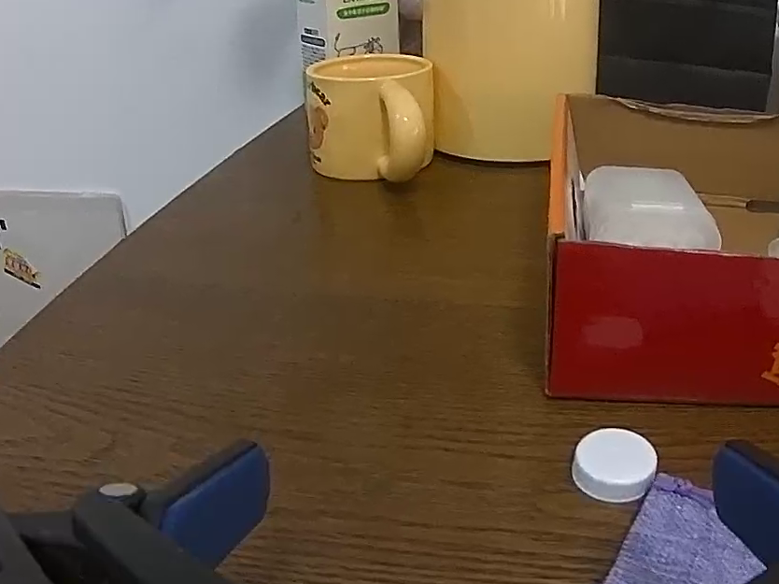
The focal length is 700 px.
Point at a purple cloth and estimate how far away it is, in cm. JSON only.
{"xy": [681, 559], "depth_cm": 19.5}
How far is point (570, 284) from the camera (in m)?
0.25
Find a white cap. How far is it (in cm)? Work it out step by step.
Location: (614, 466)
Opposite edges: (573, 459), (656, 471)
Apparent size = √((656 - 573)² + (471 - 459)²) = 84 px
Real size ≈ 2.9 cm
Distance = focal length · real size / apparent size = 700 · 2.9 / 84 = 24.2 cm
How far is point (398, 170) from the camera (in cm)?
46.1
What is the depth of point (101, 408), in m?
0.27
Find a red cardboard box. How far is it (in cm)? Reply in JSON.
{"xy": [748, 327], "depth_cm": 25.1}
